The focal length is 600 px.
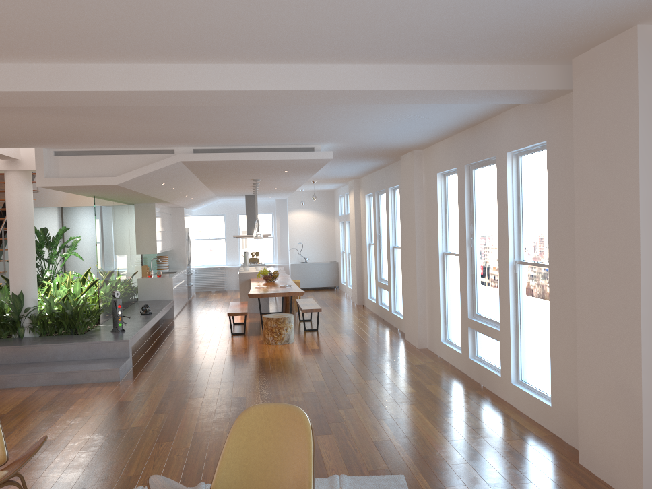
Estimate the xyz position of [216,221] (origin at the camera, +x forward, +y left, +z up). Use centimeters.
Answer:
(1697, 311, 64)

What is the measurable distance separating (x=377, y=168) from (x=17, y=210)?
5.74m

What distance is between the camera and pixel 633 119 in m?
3.46

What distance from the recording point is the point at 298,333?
9.61 m

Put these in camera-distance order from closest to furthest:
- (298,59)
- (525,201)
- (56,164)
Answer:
1. (298,59)
2. (525,201)
3. (56,164)

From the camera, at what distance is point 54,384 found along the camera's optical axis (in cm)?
678

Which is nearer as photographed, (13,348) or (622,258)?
(622,258)

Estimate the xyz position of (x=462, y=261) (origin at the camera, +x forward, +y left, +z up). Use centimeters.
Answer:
(671, -153, -19)

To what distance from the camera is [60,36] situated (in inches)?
129

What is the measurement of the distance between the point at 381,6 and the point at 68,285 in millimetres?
7505

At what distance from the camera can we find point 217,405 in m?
5.80

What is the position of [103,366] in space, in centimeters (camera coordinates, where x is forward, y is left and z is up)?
(697, 260, -143)

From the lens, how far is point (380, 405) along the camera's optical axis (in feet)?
18.6

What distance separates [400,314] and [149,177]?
4678 millimetres

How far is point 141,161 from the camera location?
23.1 feet

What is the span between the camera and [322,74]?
13.2ft

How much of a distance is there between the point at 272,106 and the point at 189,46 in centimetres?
139

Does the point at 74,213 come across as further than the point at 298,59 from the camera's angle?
Yes

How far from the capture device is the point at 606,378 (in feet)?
12.5

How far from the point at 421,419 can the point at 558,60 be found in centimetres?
309

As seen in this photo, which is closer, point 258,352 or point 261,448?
point 261,448

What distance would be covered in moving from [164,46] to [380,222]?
7940 mm

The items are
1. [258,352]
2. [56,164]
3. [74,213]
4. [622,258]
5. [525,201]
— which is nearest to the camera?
[622,258]
